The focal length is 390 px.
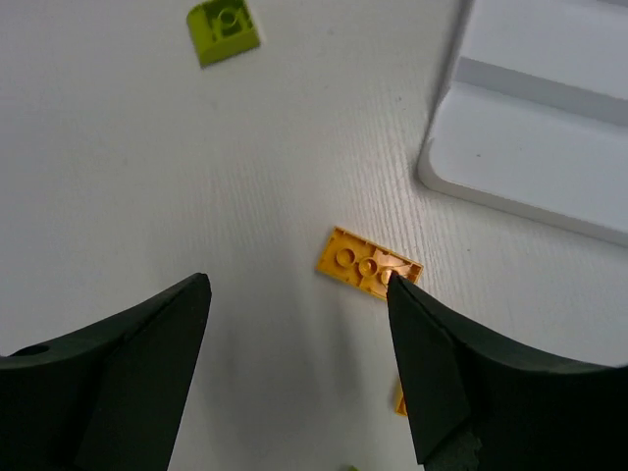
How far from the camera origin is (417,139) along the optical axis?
0.898 feet

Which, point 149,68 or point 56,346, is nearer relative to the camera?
point 56,346

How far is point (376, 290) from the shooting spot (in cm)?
26.2

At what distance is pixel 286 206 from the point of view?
277mm

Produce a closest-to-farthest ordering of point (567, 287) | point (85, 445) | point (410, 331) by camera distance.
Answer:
1. point (85, 445)
2. point (410, 331)
3. point (567, 287)

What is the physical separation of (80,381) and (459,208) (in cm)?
25.3

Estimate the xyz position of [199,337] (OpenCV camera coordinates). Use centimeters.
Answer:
(-4.1, 3.4, 13.7)

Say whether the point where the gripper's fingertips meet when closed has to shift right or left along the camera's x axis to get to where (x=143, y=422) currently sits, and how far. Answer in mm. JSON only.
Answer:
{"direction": "left", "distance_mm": 36}

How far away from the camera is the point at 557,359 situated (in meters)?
0.075

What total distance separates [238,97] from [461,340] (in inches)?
9.83

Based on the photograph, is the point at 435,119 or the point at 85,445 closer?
the point at 85,445

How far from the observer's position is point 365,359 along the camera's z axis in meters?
0.271

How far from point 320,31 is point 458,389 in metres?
0.273

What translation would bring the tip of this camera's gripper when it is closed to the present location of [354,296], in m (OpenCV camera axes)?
(0.035, 0.023, 0.123)

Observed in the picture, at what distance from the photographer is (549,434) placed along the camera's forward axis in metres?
0.054

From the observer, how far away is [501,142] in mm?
269

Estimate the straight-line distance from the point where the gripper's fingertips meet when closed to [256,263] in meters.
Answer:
0.132

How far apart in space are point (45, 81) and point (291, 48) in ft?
0.621

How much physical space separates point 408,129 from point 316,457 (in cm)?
24.3

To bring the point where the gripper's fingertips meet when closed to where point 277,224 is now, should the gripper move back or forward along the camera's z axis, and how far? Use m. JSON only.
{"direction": "forward", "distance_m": 0.127}

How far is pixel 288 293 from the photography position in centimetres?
27.5

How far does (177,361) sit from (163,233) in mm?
184

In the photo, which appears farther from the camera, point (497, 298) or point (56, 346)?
point (497, 298)

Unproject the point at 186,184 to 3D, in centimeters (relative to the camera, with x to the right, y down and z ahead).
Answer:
(-9.3, -4.1, 28.1)

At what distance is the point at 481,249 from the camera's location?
26.9 centimetres

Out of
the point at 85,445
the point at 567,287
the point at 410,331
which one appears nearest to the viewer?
the point at 85,445

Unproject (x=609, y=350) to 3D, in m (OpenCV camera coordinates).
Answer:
(0.205, 0.076, 0.263)
